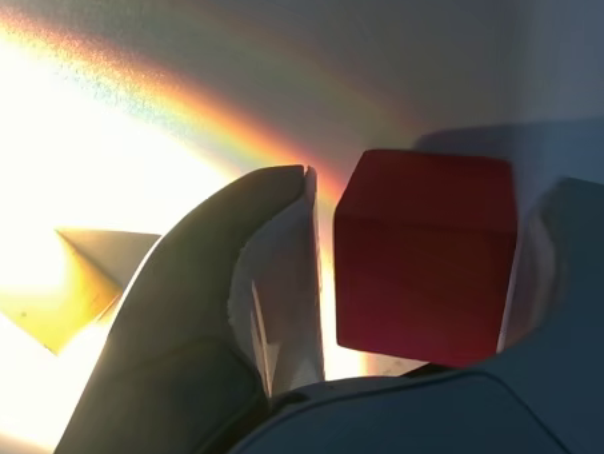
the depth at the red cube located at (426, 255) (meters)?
0.109
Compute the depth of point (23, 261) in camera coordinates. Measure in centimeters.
21.1
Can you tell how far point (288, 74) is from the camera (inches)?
5.6
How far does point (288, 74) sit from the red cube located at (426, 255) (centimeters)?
6.5
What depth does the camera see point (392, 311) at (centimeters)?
11.8
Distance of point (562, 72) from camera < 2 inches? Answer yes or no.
no
